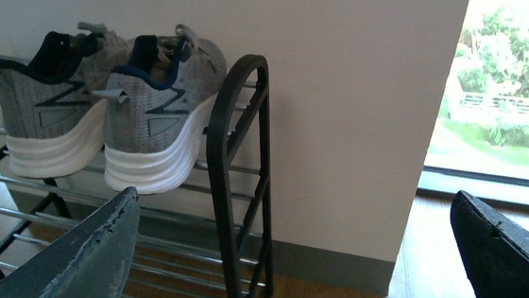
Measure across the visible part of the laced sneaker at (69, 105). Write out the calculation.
Real size ≈ 13.8 cm
Endpoints: (51, 32), (84, 165)
Size in pixels = sqrt((84 - 51)^2 + (165 - 32)^2) = 137 px
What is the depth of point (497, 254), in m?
0.081
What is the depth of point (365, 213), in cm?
66.1
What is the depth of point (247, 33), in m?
0.516
